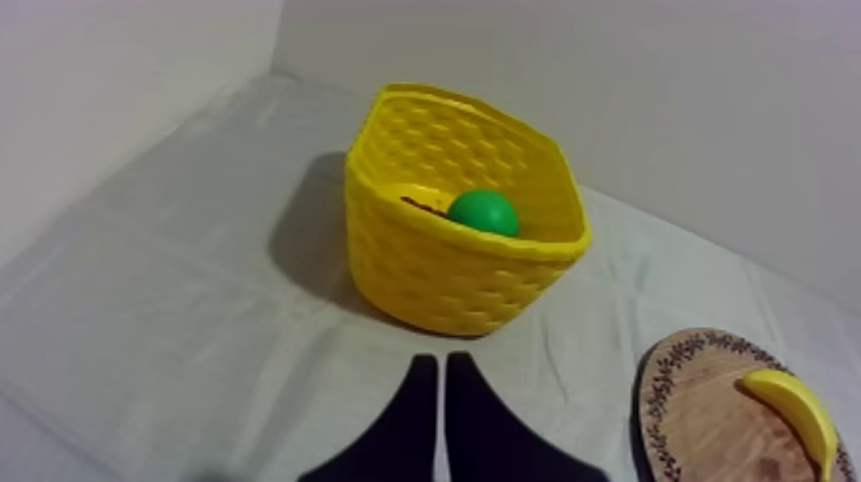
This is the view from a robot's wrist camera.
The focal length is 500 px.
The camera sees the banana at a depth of 0.390 m.
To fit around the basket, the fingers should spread 0.162 m.
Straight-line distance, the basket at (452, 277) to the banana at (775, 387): 0.355 m.
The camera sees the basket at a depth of 0.329 m.
